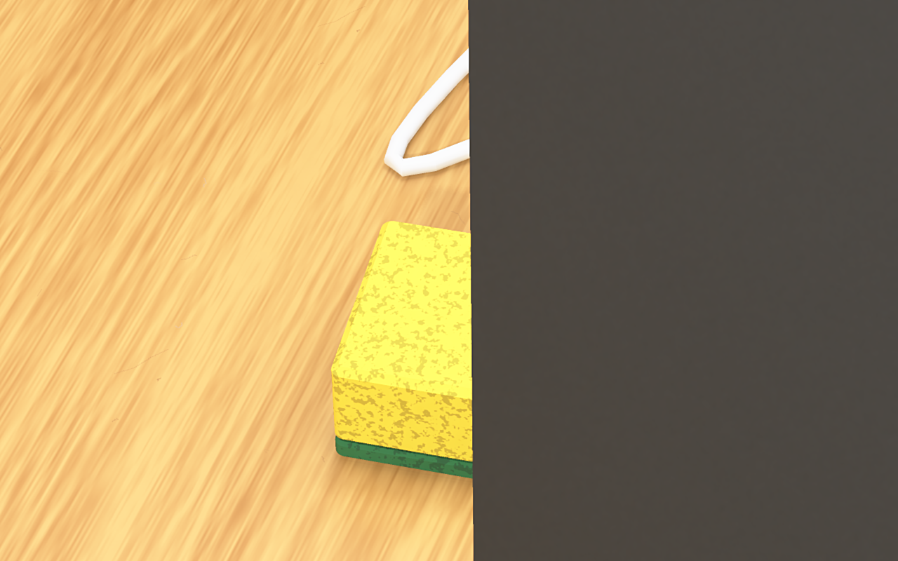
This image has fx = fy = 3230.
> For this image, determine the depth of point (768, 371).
0.528 m.
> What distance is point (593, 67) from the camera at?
0.532 m.
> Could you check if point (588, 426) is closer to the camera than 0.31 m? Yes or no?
No.
